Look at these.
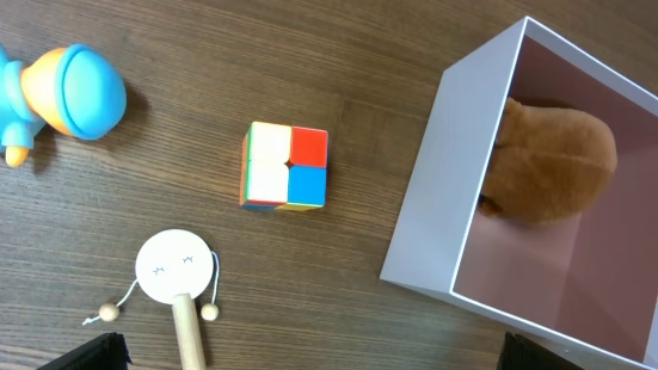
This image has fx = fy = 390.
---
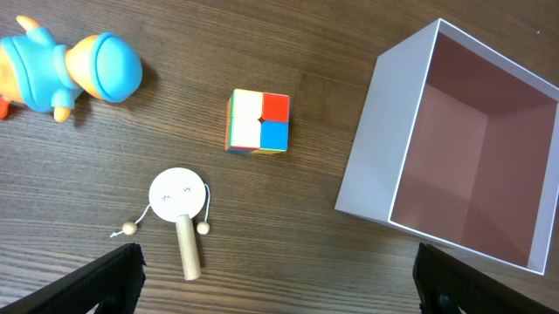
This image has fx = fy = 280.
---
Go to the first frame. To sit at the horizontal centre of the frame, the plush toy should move left.
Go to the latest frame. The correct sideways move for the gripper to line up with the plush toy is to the left.
